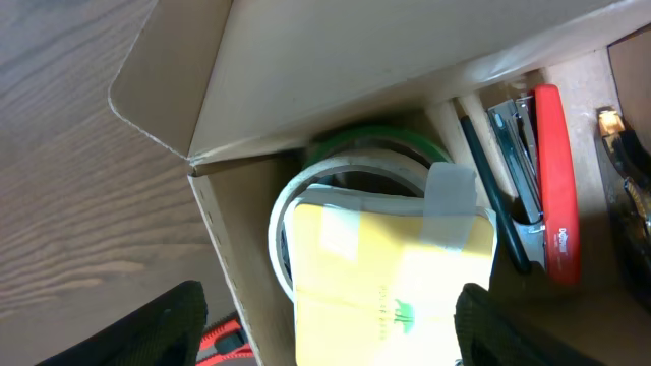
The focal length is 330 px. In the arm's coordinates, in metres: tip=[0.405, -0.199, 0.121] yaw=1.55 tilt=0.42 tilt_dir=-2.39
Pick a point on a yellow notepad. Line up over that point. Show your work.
Yellow notepad: pixel (378, 281)
Going straight down, the gripper lands at: (348, 265)
Offset right in the picture ≈ 0.011 m
Offset up in the picture ≈ -0.005 m
Picture right, in the arm's axes = (cos(yaw), sin(yaw)) = (cos(1.55), sin(1.55)) = (0.021, 1.000)
Picture up, in the arm's axes = (-sin(yaw), cos(yaw)) = (-1.000, 0.021)
Move = offset right · picture right + offset up · picture up = 0.011 · (0.021, 1.000) + (-0.005) · (-1.000, 0.021) = (0.005, 0.011) m
Target = tip + move = (0.405, -0.199) + (0.005, 0.011) = (0.410, -0.188) m
Distance to move = √(0.005² + 0.011²) = 0.012 m
Lined up before the move (within 0.02 m)? 0.012 < 0.02, so yes
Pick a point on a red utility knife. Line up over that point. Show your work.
Red utility knife: pixel (554, 172)
Going straight down, the gripper lands at: (348, 265)
Offset right in the picture ≈ 0.083 m
Offset up in the picture ≈ 0.030 m
Picture right, in the arm's axes = (cos(yaw), sin(yaw)) = (cos(1.55), sin(1.55)) = (0.021, 1.000)
Picture up, in the arm's axes = (-sin(yaw), cos(yaw)) = (-1.000, 0.021)
Move = offset right · picture right + offset up · picture up = 0.083 · (0.021, 1.000) + 0.030 · (-1.000, 0.021) = (-0.028, 0.084) m
Target = tip + move = (0.405, -0.199) + (-0.028, 0.084) = (0.377, -0.115) m
Distance to move = √((-0.028)² + 0.084²) = 0.089 m
Lined up before the move (within 0.02 m)? 0.089 ≥ 0.02, so no
